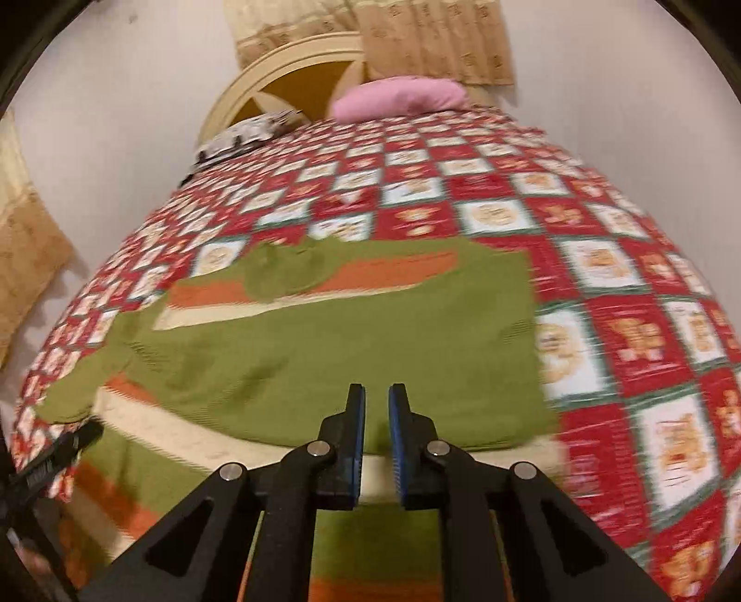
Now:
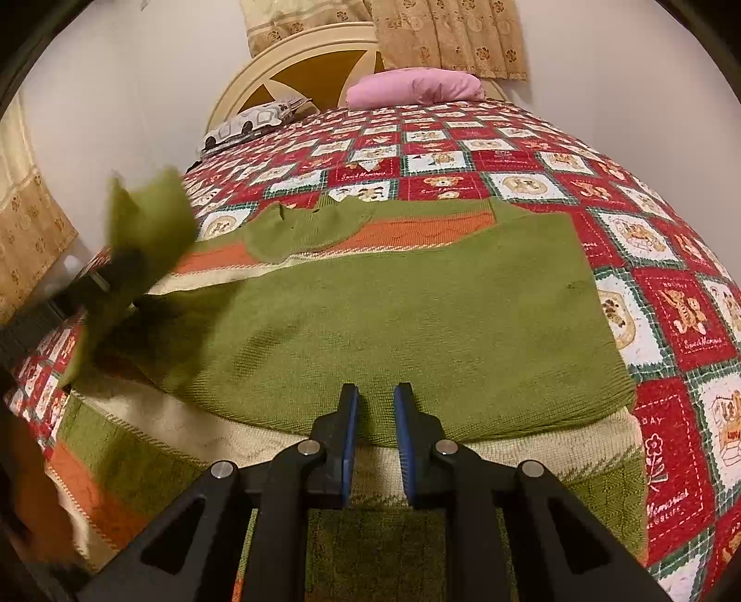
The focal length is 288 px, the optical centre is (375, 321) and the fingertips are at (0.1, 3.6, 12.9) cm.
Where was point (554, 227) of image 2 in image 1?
[507, 267]
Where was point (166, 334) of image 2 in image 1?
[176, 364]
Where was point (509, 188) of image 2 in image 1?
[477, 220]
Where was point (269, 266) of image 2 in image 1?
[261, 305]
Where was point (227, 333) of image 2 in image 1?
[228, 364]
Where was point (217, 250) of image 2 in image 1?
[215, 286]
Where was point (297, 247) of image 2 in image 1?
[284, 289]
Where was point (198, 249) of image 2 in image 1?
[198, 284]
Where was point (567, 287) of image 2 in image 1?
[508, 328]
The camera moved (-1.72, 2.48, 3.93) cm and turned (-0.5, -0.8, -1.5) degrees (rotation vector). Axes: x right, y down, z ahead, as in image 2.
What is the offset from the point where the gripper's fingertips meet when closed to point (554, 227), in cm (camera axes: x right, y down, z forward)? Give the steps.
Match in image 1: (507, 267)
Lens distortion: too large to triangulate
Estimated depth: about 17.4 cm
Right of the camera: about 13.2 cm
Down from the camera: about -6.9 cm
From the fingertips = (right, down, depth) - fingertips = (13.2, -6.9, 17.4) - (0.1, 3.6, 12.9) = (13.1, -10.5, 4.5) cm
Between the fingers? no
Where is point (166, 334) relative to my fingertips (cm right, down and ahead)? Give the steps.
Match in image 1: (176, 364)
Lens distortion: too large to triangulate
Estimated depth: about 16.9 cm
Right of the camera: about -15.2 cm
Down from the camera: about 1.0 cm
From the fingertips = (right, down, depth) - fingertips = (-15.2, 1.0, 16.9) - (0.1, 3.6, 12.9) = (-15.3, -2.6, 4.0) cm
Between the fingers? no
